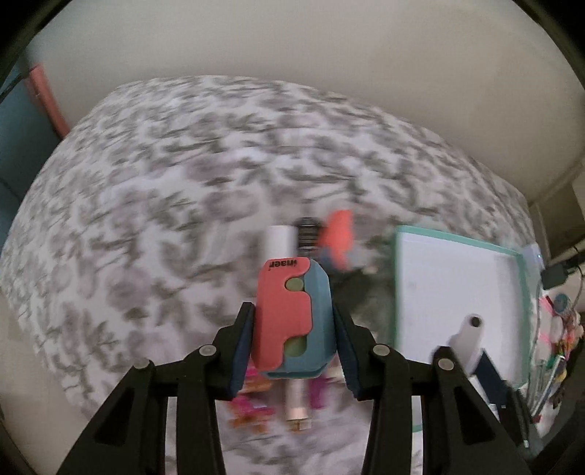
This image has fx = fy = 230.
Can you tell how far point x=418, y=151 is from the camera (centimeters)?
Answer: The depth is 32.5 centimeters.
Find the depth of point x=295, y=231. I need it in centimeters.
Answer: Roughly 23.4 centimeters from the viewpoint.
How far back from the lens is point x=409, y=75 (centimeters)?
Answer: Close to 30.1 centimeters.
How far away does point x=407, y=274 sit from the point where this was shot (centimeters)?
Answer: 24.0 centimeters or so.
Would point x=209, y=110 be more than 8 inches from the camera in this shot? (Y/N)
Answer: Y
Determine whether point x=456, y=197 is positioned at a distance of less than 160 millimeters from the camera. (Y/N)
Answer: N
